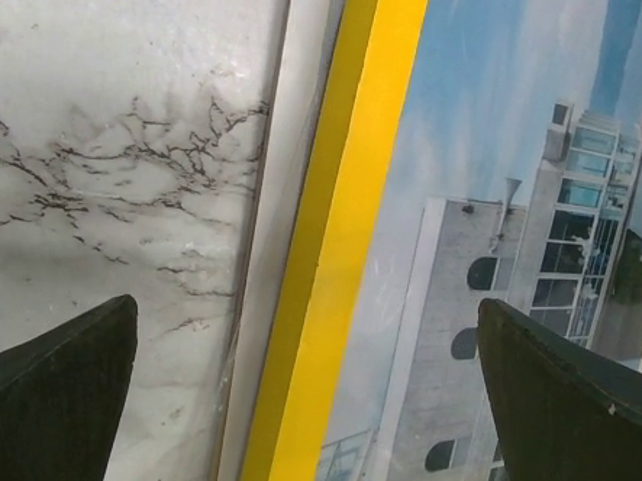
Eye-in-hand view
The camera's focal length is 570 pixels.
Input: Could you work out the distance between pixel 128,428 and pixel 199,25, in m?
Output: 0.138 meters.
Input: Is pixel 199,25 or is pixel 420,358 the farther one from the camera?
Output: Pixel 420,358.
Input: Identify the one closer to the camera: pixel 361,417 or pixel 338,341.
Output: Pixel 338,341.
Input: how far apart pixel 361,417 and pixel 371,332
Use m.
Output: 0.040 meters.
